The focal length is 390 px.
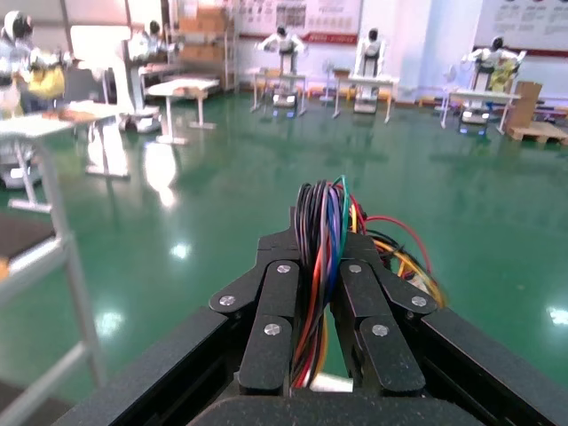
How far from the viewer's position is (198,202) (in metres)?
3.079

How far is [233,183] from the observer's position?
11.238ft

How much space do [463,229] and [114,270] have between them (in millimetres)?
2324

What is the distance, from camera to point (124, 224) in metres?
2.803

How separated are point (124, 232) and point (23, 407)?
6.664 feet

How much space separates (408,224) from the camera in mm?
2766

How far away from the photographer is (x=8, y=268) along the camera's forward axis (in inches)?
28.77

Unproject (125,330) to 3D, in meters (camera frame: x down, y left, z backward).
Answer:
(0.575, 0.772, -1.888)

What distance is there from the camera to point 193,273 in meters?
2.288

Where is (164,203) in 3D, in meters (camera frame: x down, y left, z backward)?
(-0.073, 0.946, -3.088)

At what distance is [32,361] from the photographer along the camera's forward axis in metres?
1.679

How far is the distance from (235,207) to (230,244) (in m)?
0.524

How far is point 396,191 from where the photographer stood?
3.274 m

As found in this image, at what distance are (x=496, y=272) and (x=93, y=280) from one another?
236.0 cm

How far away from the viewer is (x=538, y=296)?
2045mm

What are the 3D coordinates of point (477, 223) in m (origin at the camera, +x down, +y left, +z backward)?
(0.074, -1.391, -2.741)

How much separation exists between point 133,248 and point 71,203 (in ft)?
3.196

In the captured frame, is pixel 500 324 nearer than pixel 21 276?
No

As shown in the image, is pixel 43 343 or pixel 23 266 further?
pixel 43 343

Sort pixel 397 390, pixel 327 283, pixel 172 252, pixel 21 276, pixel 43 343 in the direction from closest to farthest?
pixel 397 390, pixel 327 283, pixel 21 276, pixel 43 343, pixel 172 252

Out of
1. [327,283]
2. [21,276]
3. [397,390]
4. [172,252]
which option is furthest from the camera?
[172,252]

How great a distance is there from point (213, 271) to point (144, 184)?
1.499 m

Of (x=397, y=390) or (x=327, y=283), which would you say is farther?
(x=327, y=283)
